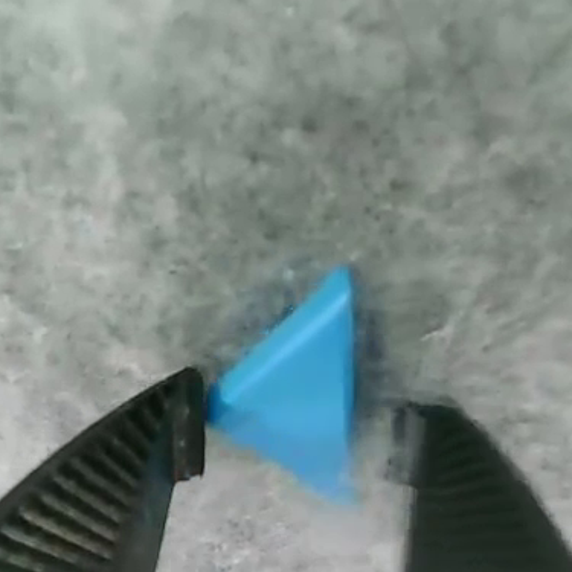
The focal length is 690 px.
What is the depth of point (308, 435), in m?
0.11
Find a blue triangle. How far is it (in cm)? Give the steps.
Position in the image: (293, 382)
Edge pixels: (217, 381), (356, 385)
Size in pixels = √((356 − 217)² + (385 − 381)²) = 139 px
Actual size ≈ 2.2 cm
Depth = focal length × actual size ÷ size in pixels = 690 × 2.2 ÷ 139 = 10.9 cm
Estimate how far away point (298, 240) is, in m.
0.10
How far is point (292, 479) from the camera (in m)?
0.13
